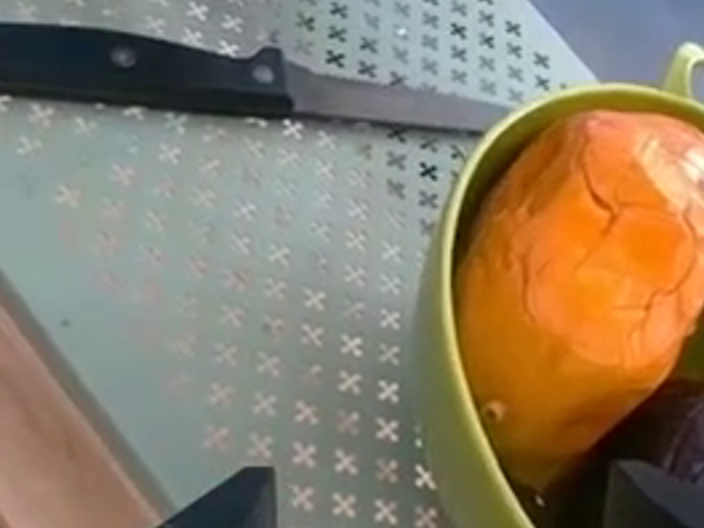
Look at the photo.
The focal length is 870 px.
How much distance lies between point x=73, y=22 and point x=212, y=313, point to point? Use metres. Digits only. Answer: 0.097
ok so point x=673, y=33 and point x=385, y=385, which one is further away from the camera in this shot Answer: point x=673, y=33
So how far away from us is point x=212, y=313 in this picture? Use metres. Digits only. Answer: 0.223
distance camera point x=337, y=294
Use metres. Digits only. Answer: 0.243
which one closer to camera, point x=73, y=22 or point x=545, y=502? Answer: point x=545, y=502
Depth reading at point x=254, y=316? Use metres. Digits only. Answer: 0.228
